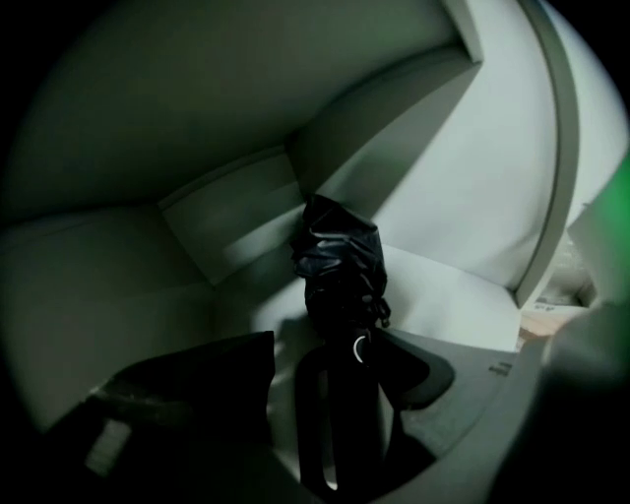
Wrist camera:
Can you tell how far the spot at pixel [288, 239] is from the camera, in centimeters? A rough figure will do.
Maybe 33 centimeters.
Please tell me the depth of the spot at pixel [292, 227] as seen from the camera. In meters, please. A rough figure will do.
I'd say 0.33 meters.
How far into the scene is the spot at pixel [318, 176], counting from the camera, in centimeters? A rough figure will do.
Close to 24 centimeters.
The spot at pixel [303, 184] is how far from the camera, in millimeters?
Roughly 291 millimeters from the viewpoint.
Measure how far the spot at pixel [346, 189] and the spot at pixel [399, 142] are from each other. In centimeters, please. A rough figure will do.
It's about 10 centimeters.
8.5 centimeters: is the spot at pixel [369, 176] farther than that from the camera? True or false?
True.
